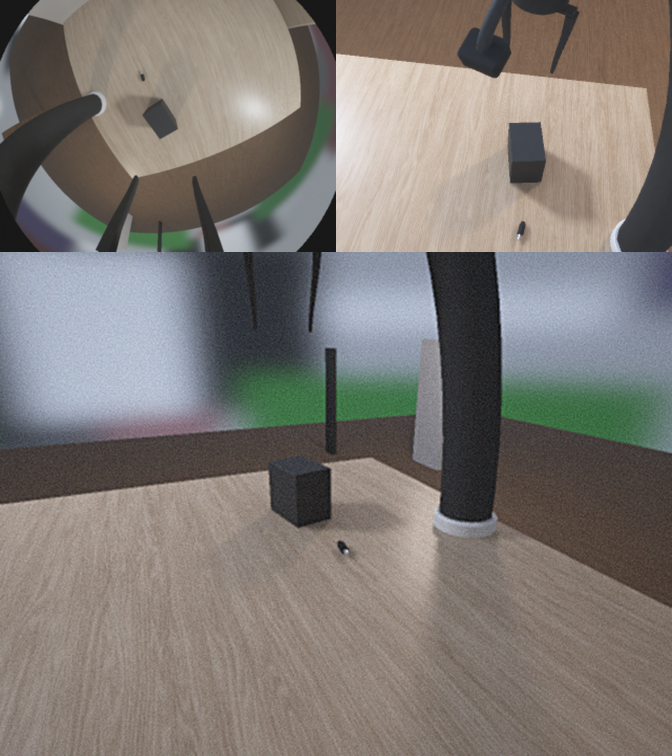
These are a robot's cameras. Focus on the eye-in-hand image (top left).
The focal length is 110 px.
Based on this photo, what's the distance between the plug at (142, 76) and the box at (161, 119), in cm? 14.9
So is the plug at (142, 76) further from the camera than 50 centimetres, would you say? no
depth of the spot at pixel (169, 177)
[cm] 155.5
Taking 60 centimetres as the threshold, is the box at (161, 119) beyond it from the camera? no
